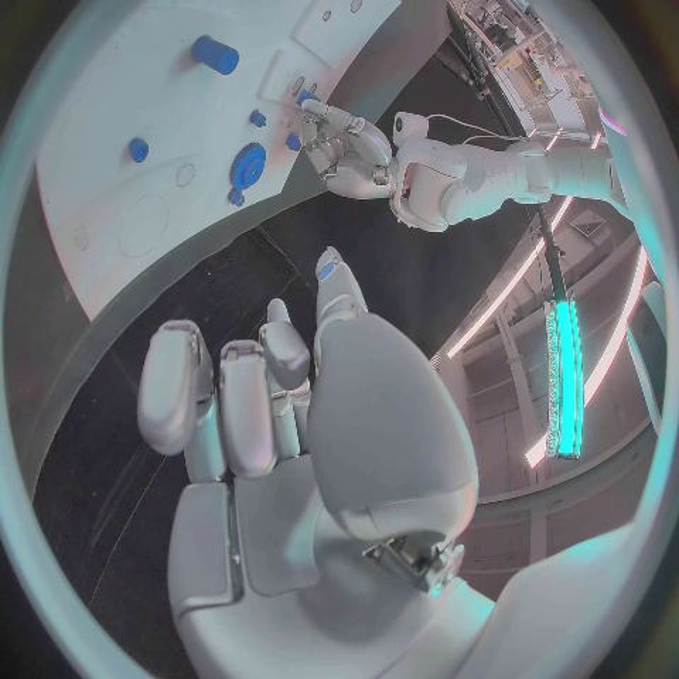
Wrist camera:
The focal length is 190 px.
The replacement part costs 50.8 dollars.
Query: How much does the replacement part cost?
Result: The replacement part costs 50.8 dollars.
Query: I want to know how far the disc at (248, 161) is from the camera. In cm, please. Just the number.
Result: 19.9
Query: Could you work out the distance between point (418, 260) and point (420, 283) in cm? Just the number.
Result: 11.8
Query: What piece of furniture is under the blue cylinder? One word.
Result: Table
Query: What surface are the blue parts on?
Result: A white tabletop
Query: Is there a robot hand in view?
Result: Yes, there is a robot hand in view.
Query: distance camera point (494, 328)
In cm, please. Just the number.
Result: 229.0
Query: Can you estimate how far point (447, 256) is from the disc at (248, 161) in cm? Just the number.
Result: 113.0
